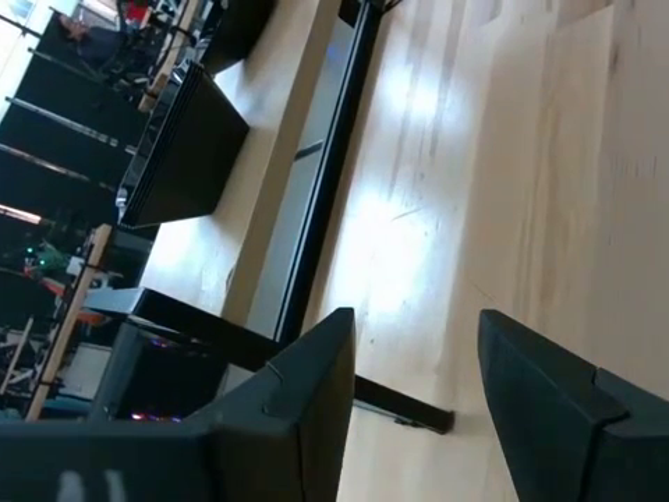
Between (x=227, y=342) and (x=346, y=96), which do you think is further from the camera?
(x=346, y=96)

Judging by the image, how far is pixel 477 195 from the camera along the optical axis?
30.0 centimetres

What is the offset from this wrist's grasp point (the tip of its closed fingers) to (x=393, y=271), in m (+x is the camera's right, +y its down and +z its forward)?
(0.025, -0.004, 0.241)

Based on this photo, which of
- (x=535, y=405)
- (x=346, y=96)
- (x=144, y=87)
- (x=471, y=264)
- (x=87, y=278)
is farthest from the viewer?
(x=144, y=87)

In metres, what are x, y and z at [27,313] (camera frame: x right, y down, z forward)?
(-2.097, 0.428, 3.311)

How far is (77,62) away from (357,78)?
3.809 m

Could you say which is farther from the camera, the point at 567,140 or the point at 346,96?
the point at 346,96

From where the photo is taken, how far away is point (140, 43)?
3.438m

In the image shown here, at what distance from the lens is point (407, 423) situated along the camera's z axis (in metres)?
0.279

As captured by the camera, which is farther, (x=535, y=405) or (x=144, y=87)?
(x=144, y=87)

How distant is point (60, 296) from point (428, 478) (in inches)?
130.14

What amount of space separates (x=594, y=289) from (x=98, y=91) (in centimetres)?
408.6

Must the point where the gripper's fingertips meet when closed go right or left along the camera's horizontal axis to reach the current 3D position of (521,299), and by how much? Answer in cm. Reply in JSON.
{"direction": "right", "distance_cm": 8.4}

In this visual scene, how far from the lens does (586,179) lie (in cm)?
23.4

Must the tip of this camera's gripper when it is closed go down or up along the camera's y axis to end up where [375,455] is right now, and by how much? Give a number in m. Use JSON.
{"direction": "down", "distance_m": 0.117}

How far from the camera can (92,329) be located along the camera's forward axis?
10.021 feet

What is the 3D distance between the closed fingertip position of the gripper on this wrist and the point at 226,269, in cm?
12.2

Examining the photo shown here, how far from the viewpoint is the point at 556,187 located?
0.815 feet

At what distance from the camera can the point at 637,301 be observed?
19.2cm

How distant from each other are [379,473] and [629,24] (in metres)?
0.312

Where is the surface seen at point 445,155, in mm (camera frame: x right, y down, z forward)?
(86, -74, 344)

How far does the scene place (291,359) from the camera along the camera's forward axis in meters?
0.078

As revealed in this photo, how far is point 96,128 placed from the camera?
3.614 metres

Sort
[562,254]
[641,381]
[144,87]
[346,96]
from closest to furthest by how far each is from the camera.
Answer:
[641,381]
[562,254]
[346,96]
[144,87]

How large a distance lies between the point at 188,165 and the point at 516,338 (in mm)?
195

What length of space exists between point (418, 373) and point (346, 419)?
21.1cm

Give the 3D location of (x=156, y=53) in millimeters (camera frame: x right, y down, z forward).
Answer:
(-1295, -1452, 3473)
